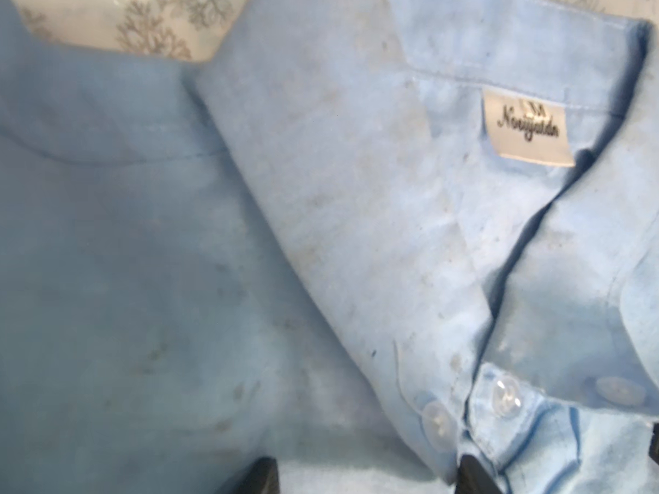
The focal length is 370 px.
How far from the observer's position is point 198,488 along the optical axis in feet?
0.285

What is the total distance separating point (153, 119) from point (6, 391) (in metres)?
0.062

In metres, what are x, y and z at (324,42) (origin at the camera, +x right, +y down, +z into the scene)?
(-0.001, -0.040, 0.079)

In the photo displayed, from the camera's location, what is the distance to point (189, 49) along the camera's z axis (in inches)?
3.61

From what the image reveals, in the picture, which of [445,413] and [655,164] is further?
[655,164]

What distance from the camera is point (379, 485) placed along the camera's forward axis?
3.95 inches

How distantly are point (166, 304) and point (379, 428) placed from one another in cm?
6.4

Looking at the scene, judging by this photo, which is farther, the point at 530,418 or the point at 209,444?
the point at 530,418

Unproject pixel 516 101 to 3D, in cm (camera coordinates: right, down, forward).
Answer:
(5.5, -4.0, 10.6)

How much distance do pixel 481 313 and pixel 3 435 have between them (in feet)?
0.376

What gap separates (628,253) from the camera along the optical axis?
0.400 ft

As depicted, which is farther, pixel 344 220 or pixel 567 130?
pixel 567 130

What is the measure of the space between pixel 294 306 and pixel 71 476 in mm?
58

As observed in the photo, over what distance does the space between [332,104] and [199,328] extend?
57 mm

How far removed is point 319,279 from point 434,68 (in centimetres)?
6.2

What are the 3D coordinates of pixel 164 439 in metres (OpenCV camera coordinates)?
(-0.037, 0.041, 0.085)

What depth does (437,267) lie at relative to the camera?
0.094 meters

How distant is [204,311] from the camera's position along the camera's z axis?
91 millimetres

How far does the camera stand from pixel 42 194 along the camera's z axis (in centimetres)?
8.4

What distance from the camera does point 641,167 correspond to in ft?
0.379

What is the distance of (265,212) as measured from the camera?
3.32 inches
